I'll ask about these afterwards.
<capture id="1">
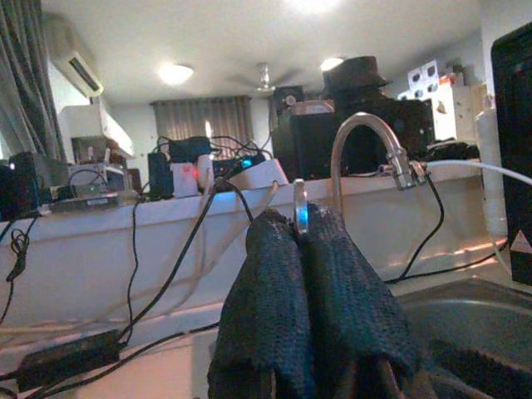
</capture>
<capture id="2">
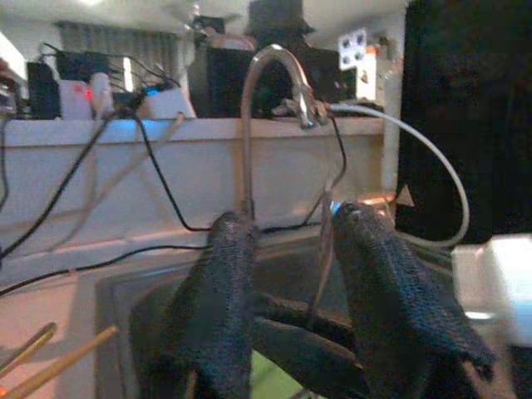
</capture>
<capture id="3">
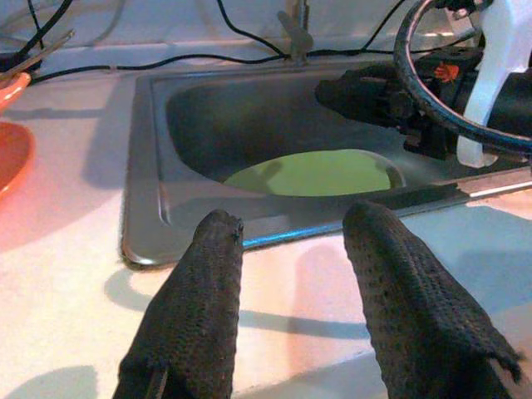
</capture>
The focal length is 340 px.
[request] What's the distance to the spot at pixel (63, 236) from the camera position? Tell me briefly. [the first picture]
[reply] About 51.7 cm.
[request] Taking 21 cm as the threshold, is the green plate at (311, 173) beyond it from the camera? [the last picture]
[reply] Yes.
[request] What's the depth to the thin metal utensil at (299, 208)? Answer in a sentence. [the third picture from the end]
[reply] It's roughly 9.0 cm from the lens.
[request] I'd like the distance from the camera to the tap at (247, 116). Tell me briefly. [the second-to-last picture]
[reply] Approximately 56.9 cm.
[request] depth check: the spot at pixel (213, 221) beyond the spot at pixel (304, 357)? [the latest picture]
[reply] No.
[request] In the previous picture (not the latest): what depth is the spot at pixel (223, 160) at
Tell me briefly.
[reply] Somewhere near 60.9 cm.
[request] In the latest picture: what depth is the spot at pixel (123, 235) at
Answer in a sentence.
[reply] The depth is 18.4 cm.
